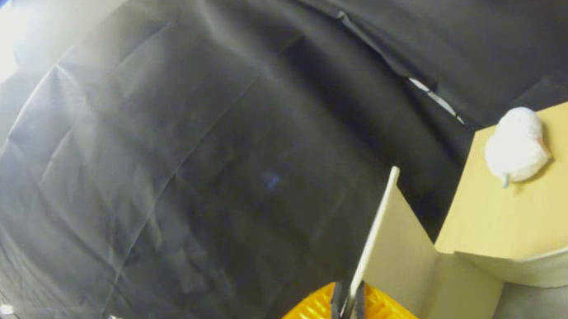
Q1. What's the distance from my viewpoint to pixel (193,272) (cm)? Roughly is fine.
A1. The depth is 58 centimetres.

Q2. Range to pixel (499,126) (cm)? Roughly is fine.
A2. Looks like 43 centimetres.

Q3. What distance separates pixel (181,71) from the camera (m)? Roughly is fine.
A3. Close to 0.69 metres.

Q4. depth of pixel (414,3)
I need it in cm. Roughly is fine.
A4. The depth is 54 centimetres.

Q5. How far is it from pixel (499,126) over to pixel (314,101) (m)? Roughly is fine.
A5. It comes to 0.46 metres.

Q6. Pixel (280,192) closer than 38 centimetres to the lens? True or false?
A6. False.

